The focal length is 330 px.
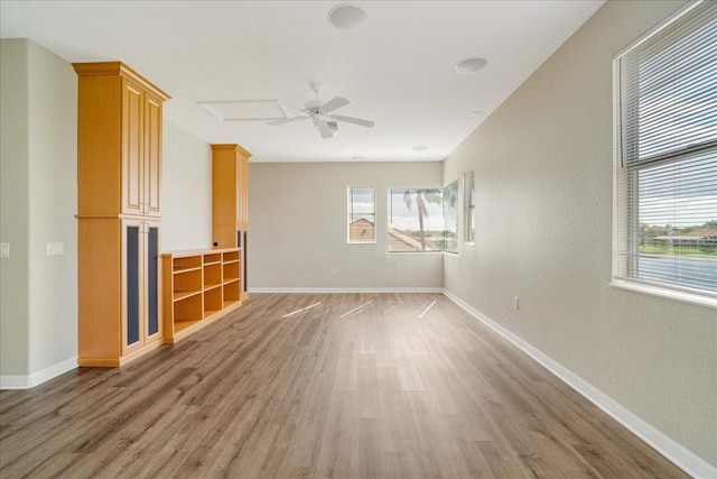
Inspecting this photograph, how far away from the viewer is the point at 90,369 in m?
2.93

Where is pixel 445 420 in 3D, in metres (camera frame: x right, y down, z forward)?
(0.55, 1.13, 2.09)

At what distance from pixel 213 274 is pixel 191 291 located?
0.68 m

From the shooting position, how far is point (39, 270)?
2680mm

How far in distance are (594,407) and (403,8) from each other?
2.97m

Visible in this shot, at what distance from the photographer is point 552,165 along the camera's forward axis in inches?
112

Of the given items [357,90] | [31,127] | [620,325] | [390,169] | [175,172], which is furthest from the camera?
[390,169]

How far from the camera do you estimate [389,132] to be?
497cm

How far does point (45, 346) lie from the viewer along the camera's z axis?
272 centimetres

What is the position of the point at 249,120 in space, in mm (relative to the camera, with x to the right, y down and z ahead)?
(-1438, -1564, 4383)

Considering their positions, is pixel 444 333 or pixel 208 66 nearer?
pixel 208 66

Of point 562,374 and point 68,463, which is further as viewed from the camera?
point 562,374

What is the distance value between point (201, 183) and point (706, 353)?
18.8ft

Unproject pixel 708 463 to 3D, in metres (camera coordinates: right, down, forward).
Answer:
(1.62, 1.04, 1.54)

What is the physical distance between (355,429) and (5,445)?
6.46 feet

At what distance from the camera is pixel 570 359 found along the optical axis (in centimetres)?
258

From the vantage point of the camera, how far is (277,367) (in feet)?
9.75

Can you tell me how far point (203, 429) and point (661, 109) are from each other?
10.6ft

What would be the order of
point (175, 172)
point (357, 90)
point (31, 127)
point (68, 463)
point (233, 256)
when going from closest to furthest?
point (68, 463), point (31, 127), point (357, 90), point (175, 172), point (233, 256)

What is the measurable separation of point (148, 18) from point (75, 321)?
2598 mm

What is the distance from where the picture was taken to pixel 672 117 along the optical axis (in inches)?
70.2

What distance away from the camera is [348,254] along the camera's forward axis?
704cm

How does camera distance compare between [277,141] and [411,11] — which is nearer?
[411,11]
